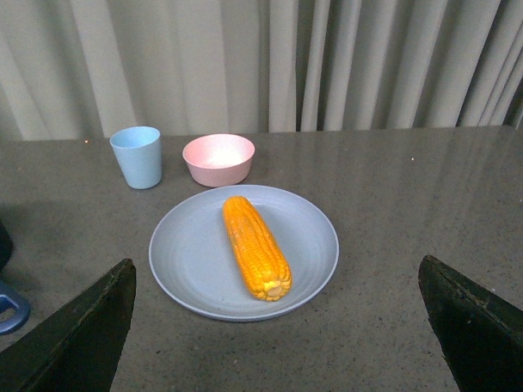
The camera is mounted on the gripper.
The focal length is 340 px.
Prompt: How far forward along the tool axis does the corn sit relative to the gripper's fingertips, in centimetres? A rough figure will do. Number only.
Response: 21

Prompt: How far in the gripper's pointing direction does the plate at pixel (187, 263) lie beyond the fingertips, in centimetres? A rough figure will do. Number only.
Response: 23

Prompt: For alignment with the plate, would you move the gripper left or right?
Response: left

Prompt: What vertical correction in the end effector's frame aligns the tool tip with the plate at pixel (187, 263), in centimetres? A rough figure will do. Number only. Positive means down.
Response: 21

